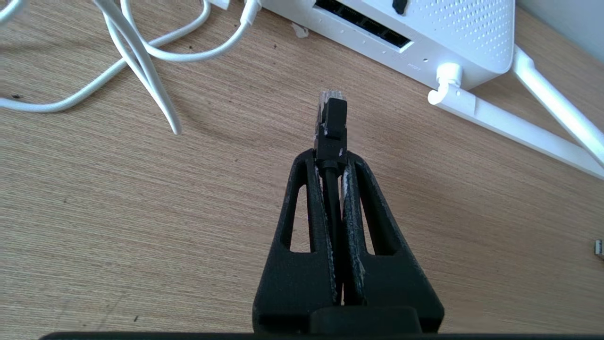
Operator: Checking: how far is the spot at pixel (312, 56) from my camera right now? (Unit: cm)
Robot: That's 16.3 centimeters.
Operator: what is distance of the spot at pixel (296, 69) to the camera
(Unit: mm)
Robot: It's 158 millimeters away.
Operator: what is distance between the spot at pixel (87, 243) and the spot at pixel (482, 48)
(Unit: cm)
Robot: Straight line: 20.7 centimeters.
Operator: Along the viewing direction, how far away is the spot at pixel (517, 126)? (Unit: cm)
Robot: Roughly 18.5 centimeters from the viewpoint.
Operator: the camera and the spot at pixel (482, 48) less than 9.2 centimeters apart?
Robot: no
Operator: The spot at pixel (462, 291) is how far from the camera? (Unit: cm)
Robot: Around 17.4 centimeters.
